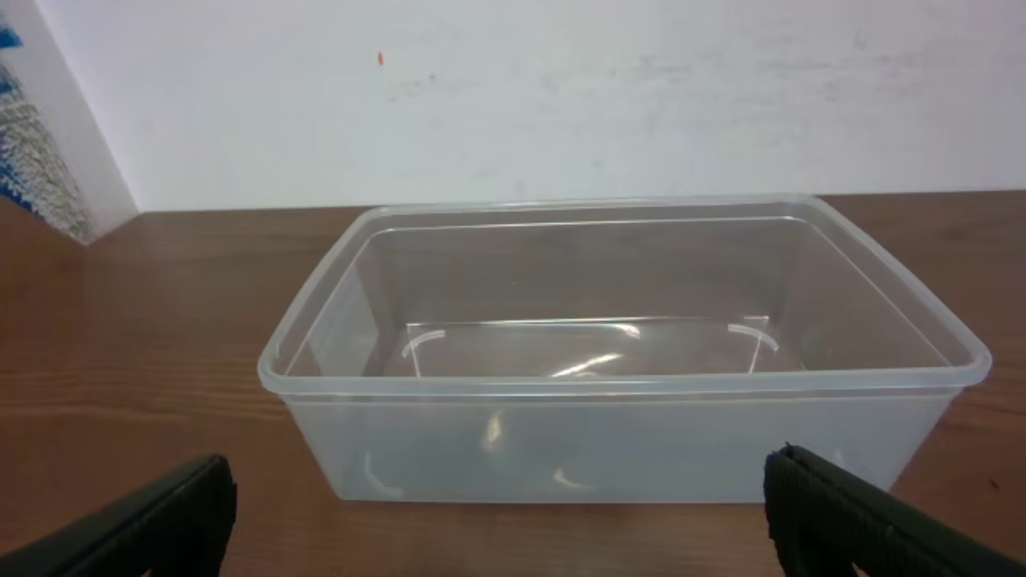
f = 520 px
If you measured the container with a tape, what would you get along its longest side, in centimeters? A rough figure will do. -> ~31 cm
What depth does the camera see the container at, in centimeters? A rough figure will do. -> ~39 cm
